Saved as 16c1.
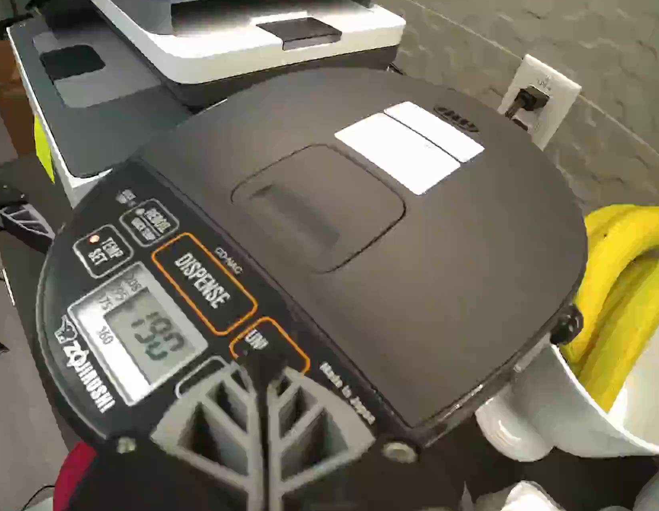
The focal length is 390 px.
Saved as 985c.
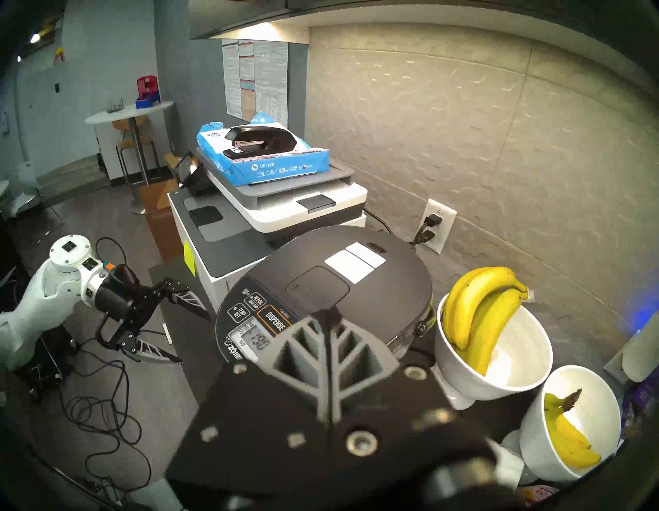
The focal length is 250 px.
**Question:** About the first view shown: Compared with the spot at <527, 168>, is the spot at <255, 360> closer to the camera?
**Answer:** Yes

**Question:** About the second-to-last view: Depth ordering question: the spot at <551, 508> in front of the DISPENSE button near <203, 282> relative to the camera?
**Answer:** No

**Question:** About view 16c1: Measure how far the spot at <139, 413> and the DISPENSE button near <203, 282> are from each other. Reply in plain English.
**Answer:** Estimated: 4.8cm.

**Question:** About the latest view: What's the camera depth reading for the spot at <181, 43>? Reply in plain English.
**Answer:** Roughly 163.4cm from the viewpoint.

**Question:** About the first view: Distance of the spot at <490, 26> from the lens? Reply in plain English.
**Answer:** Its depth is about 46.6cm.

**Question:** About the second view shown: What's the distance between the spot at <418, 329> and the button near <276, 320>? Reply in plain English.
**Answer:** Somewhere around 15.7cm.

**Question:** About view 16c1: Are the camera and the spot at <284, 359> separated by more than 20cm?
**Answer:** No

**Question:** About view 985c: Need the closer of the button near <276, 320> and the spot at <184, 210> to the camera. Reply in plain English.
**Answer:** That would be the button near <276, 320>.

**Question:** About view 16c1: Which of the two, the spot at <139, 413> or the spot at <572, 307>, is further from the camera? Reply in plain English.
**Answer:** My answer is the spot at <572, 307>.

